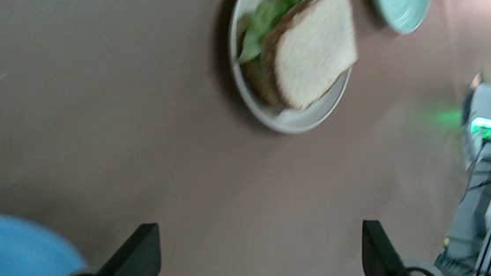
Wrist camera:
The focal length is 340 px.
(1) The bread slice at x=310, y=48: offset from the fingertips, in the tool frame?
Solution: Right: 3.7 cm, up: 9.7 cm, forward: 19.6 cm.
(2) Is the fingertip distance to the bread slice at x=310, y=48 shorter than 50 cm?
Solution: Yes.
